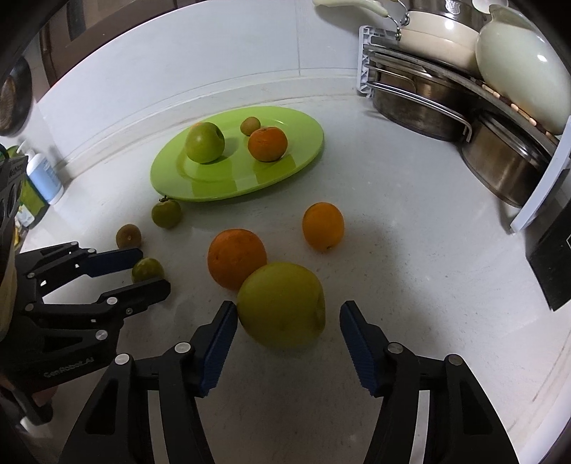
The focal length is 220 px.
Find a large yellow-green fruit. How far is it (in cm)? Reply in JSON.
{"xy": [280, 300], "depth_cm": 10.0}
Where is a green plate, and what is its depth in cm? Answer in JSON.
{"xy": [235, 174], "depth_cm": 22.2}
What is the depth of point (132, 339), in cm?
13.2
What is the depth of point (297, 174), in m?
0.224
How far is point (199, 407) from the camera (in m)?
0.106
